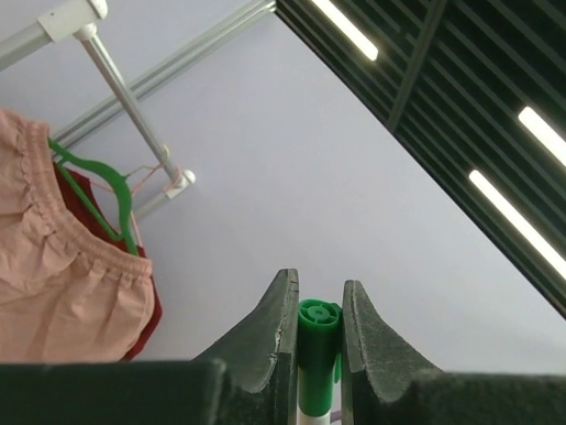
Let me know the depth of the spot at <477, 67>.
Its depth is about 221.6 cm.
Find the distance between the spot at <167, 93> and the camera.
About 100.5 cm.
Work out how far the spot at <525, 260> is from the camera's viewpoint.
Roughly 284.3 cm.
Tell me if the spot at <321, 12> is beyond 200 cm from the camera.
Yes
